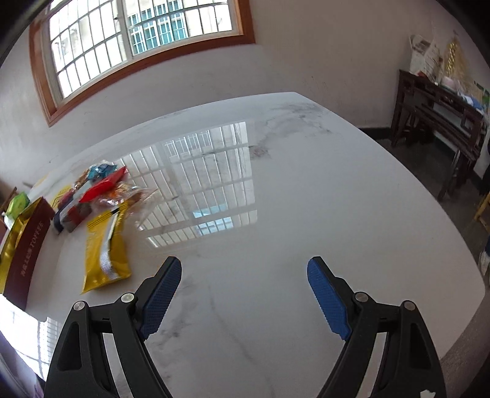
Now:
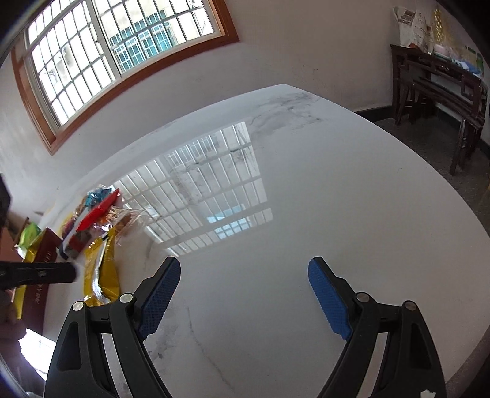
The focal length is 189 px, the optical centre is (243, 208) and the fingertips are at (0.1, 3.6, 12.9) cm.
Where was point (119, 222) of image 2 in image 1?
[131, 198]
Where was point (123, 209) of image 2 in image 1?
[133, 186]
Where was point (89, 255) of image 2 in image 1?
[93, 227]
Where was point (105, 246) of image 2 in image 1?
[115, 220]
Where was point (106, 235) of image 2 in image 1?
[116, 209]
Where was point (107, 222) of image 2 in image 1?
[117, 196]
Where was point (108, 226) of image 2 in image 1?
[118, 200]
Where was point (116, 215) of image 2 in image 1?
[127, 190]
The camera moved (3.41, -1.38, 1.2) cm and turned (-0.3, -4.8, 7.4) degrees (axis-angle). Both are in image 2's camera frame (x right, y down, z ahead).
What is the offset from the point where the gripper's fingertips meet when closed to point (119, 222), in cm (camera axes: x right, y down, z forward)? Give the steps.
Same point in image 1: (131, 198)
Lens distortion: too large to triangulate
Estimated depth: about 20.6 cm
Right of the camera: about -16.0 cm
Down from the camera: about 1.9 cm
From the fingertips = (right, down, depth) - fingertips = (-16.0, 1.9, 20.6) - (0.1, 3.6, 12.9) = (-16.1, -1.7, 7.7) cm
Would closing now pinch that exact spot? no
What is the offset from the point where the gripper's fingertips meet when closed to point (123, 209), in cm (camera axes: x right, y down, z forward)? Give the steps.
Same point in image 1: (133, 186)
Lens distortion: too large to triangulate
Estimated depth: about 22.9 cm
Right of the camera: about -17.0 cm
Down from the camera: about 0.2 cm
From the fingertips = (right, down, depth) - fingertips = (-17.0, 0.2, 22.9) - (0.1, 3.6, 12.9) = (-17.1, -3.4, 10.0) cm
Would closing now pinch that exact spot? no
